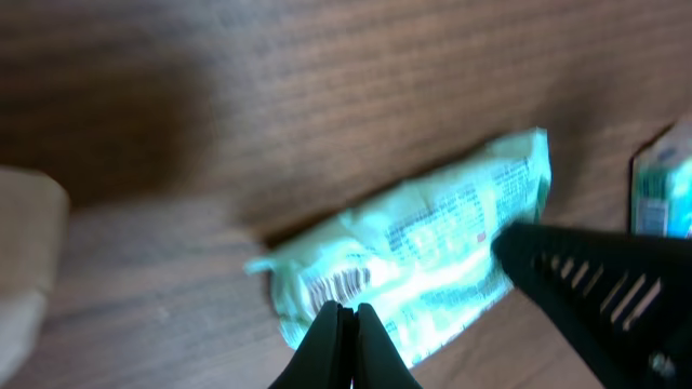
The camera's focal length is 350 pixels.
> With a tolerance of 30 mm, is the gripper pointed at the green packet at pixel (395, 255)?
yes
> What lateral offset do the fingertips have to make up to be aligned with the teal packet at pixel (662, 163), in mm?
Looks like 187 mm right.
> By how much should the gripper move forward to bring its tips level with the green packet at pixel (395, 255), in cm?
Around 2.9 cm to go.
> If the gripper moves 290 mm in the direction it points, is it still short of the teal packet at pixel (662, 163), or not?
no
